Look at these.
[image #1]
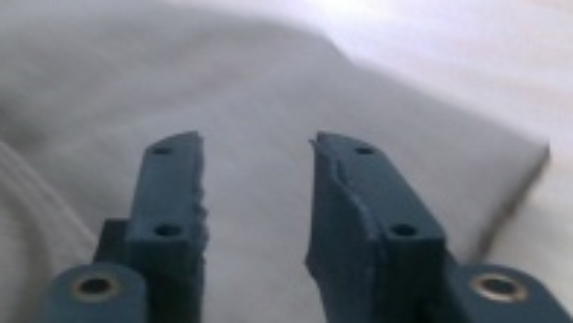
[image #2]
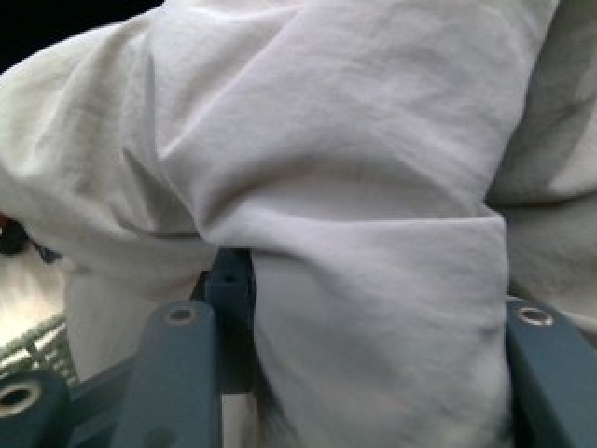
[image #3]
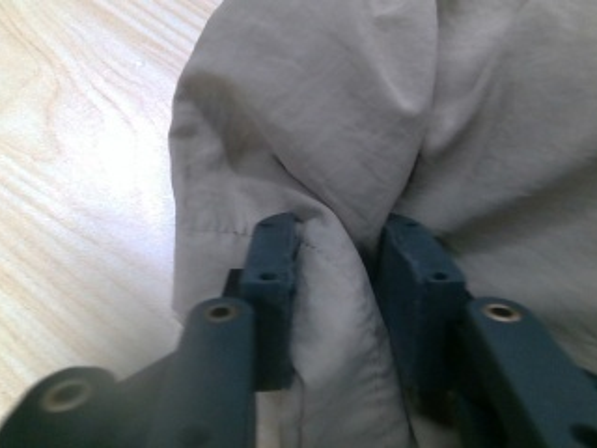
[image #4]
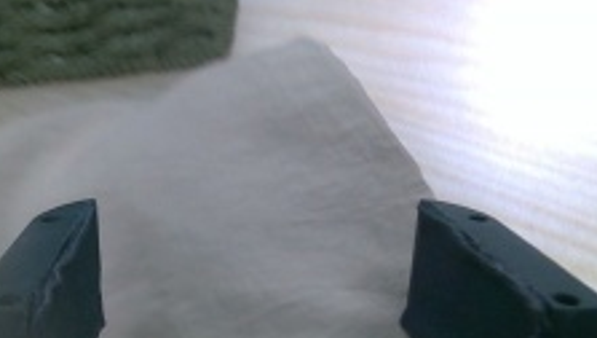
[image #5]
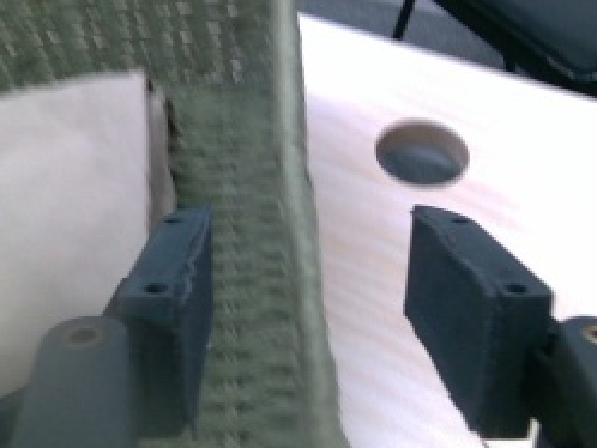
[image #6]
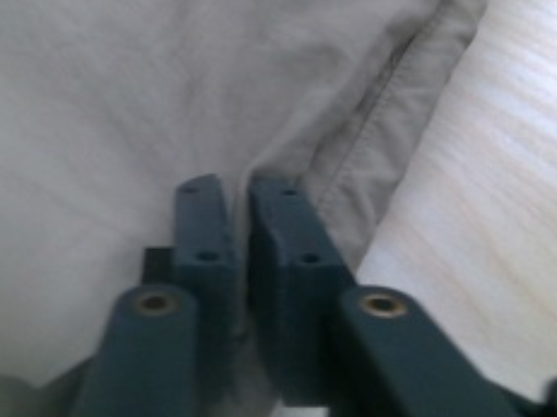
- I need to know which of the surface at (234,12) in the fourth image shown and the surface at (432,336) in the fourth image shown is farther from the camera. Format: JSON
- {"answer": "surface at (234,12) in the fourth image shown"}
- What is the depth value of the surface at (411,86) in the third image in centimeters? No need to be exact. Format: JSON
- {"answer_cm": 11}
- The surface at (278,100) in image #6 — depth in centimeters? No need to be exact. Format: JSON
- {"answer_cm": 11}
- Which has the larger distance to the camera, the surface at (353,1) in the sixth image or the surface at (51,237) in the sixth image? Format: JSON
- {"answer": "surface at (353,1) in the sixth image"}
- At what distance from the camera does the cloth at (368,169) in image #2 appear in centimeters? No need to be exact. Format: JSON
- {"answer_cm": 7}
